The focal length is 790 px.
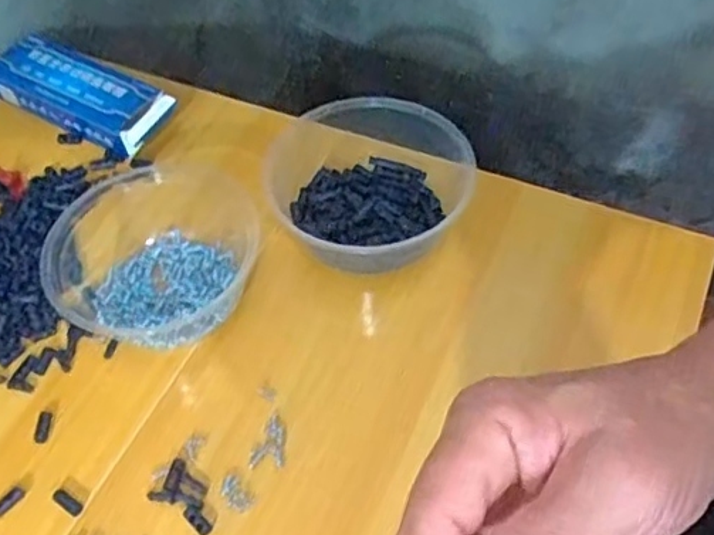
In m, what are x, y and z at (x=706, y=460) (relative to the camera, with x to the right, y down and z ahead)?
(0.103, 0.057, 0.233)

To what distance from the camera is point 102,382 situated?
1.652 feet

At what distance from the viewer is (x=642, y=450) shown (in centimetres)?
22.8

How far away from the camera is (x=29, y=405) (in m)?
0.497

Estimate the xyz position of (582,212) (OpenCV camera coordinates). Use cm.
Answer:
(16.0, -3.9, 56.0)

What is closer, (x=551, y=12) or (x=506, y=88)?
(x=551, y=12)

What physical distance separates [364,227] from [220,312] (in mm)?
110

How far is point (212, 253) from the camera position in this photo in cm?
54.8

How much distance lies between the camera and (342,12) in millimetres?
981

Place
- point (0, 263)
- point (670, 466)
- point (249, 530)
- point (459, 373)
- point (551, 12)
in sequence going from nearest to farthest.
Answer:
point (670, 466), point (249, 530), point (459, 373), point (0, 263), point (551, 12)

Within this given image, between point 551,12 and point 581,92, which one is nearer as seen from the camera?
point 551,12

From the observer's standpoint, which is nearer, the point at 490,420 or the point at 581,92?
the point at 490,420

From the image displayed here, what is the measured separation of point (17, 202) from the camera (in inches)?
23.38

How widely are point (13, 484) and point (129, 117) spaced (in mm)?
281

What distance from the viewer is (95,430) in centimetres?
48.5

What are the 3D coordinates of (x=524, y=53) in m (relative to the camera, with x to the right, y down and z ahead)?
(0.201, -0.257, 0.946)

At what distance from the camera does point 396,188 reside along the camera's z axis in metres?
0.564

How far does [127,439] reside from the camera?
0.481 meters

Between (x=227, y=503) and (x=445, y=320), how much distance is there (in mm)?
174

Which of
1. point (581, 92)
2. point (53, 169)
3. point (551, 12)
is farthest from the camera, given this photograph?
point (581, 92)

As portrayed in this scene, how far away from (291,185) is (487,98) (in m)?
0.515

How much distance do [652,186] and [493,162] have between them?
21.2 cm

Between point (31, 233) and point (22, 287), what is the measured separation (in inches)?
1.85
